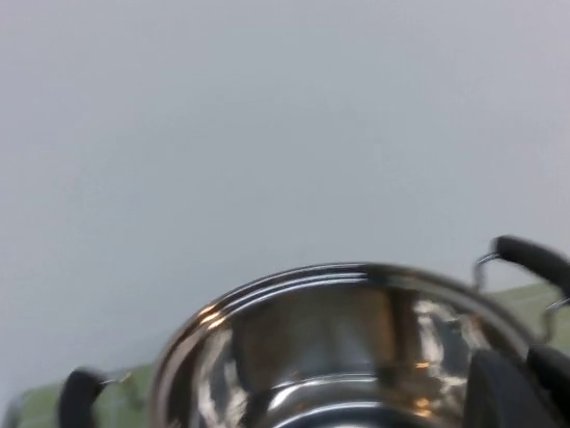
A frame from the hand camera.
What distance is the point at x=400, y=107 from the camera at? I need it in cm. 53.6 cm
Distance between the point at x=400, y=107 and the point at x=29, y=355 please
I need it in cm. 40.3 cm
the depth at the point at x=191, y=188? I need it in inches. 20.9 in
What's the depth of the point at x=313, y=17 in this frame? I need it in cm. 48.8 cm
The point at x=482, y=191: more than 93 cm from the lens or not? No
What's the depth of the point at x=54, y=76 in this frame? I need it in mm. 470 mm
